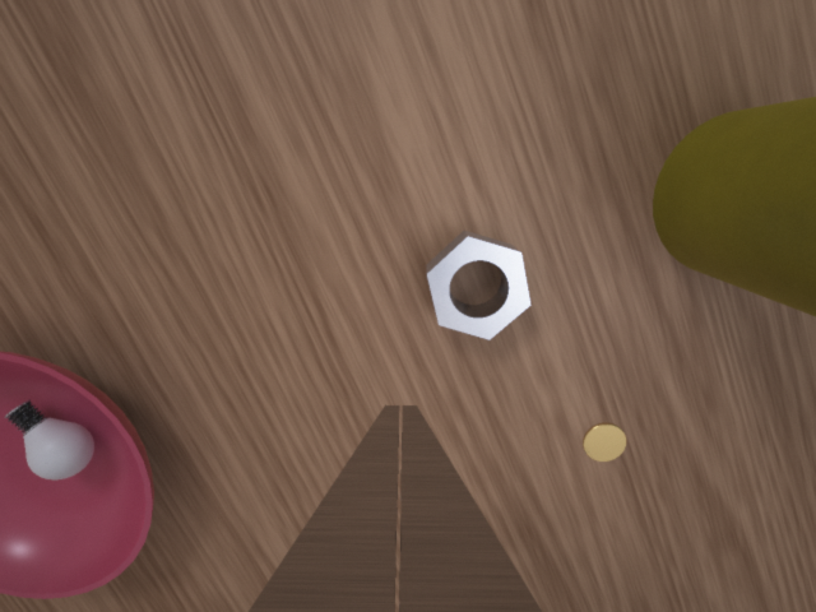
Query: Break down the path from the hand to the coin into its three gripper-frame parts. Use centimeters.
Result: right 9.8 cm / down 6.1 cm / forward 9.9 cm
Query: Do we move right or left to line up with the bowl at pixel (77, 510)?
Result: left
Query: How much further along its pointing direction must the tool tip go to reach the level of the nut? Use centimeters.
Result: 8.7 cm
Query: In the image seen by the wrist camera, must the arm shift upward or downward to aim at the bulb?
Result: down
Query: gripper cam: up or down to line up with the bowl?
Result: down
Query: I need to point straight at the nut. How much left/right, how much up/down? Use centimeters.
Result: right 3.6 cm / up 0.8 cm
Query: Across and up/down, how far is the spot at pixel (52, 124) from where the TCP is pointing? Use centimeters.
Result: left 14.7 cm / up 8.5 cm
